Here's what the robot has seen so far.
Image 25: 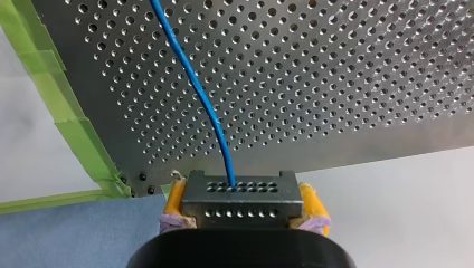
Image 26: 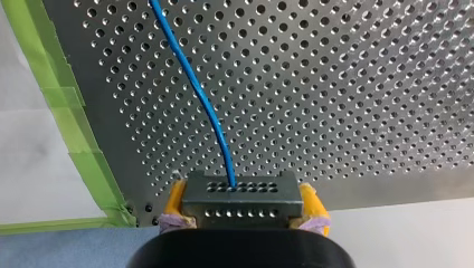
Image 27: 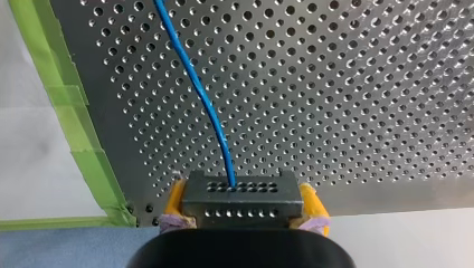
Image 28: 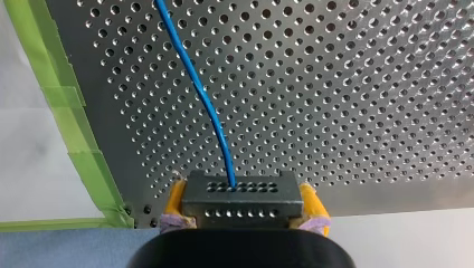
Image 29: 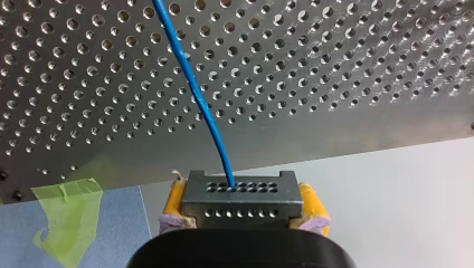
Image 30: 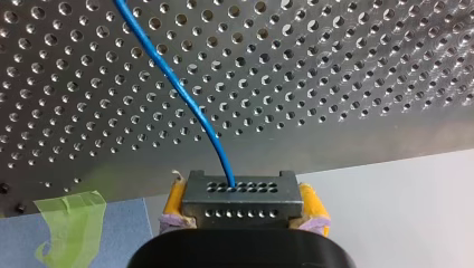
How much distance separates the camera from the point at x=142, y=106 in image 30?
Looks like 29.8 centimetres.
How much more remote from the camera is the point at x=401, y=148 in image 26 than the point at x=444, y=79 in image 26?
About 5.6 centimetres.
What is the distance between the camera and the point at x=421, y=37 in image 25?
Roughly 34.7 centimetres from the viewpoint.
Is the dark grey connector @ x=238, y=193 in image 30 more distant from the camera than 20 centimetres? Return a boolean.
false
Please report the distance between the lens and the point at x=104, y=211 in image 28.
47.8 centimetres from the camera.
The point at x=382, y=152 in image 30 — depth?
It's 34.7 centimetres away.
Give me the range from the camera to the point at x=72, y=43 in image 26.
Estimated at 33.2 centimetres.
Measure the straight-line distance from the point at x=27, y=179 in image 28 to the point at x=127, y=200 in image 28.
The distance is about 13.2 centimetres.
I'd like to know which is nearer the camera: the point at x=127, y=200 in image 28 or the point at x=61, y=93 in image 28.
The point at x=61, y=93 in image 28.
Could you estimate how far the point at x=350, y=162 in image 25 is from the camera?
Its depth is about 46.2 centimetres.
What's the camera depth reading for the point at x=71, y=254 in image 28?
Roughly 61.0 centimetres from the viewpoint.
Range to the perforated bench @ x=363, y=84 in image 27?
34.8 centimetres, roughly.
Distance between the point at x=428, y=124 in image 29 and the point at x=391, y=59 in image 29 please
Close to 9.1 centimetres.
